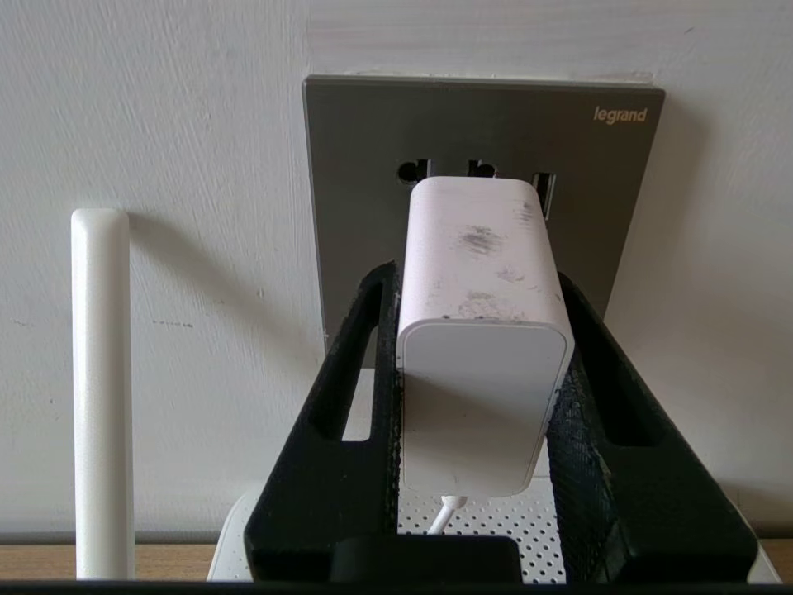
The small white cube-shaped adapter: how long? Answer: 71 millimeters
